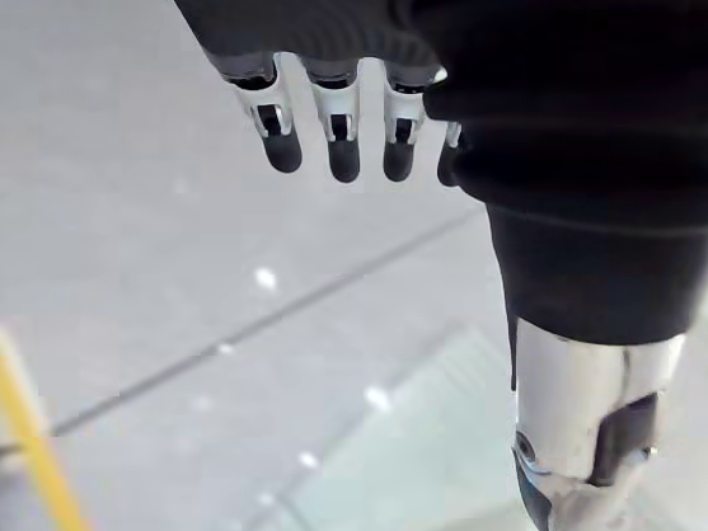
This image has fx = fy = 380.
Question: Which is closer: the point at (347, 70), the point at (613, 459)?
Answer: the point at (613, 459)

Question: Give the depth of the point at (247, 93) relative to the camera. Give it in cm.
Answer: approx. 13.7 centimeters

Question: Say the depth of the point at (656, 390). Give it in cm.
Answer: approx. 7.5 centimeters

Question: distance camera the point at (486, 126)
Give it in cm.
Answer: approx. 6.4 centimeters

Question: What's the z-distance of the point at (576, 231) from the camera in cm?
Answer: approx. 6.0 centimeters

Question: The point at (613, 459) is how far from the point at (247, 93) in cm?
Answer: approx. 15.4 centimeters

